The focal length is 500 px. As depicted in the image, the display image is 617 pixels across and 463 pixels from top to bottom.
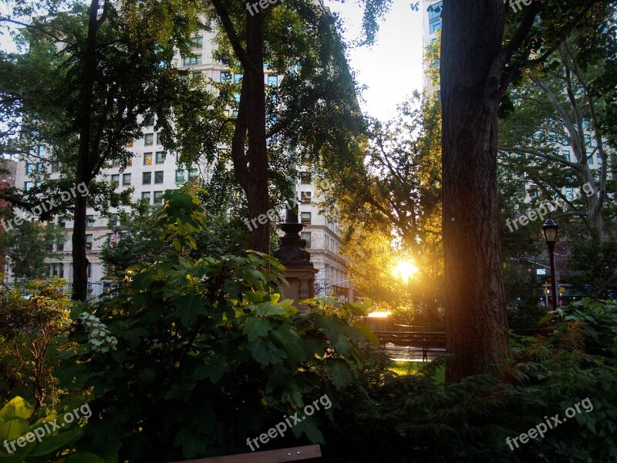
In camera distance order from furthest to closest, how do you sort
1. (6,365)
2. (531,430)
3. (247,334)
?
(6,365), (531,430), (247,334)

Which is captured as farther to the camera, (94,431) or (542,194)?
(542,194)

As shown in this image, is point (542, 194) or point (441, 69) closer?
point (441, 69)

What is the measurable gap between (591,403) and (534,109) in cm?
3131

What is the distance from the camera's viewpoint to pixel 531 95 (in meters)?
32.1

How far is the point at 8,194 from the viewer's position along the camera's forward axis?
19.6 metres

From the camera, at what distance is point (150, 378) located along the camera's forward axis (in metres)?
2.84

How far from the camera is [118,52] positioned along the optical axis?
55.0 ft

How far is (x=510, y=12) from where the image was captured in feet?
31.3

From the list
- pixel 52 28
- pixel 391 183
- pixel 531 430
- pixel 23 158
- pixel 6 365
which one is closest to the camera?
pixel 531 430

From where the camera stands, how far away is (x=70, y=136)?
23422 mm

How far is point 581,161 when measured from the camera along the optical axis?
25.8 metres

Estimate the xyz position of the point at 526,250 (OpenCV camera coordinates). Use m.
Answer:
(12.73, 1.10, 28.94)

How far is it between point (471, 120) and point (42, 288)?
4763 millimetres

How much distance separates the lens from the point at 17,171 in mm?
66688

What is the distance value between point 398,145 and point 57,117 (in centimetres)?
1588

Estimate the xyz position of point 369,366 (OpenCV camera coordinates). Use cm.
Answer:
(48, 107, 392)

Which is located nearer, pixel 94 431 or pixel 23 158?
pixel 94 431

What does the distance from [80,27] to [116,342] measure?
781 inches

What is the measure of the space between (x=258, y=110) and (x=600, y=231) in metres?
20.8

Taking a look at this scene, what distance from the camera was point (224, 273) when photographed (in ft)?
10.0

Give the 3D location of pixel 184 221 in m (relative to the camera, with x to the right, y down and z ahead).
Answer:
(-0.81, -0.07, 3.23)

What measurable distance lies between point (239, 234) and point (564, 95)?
2232 cm
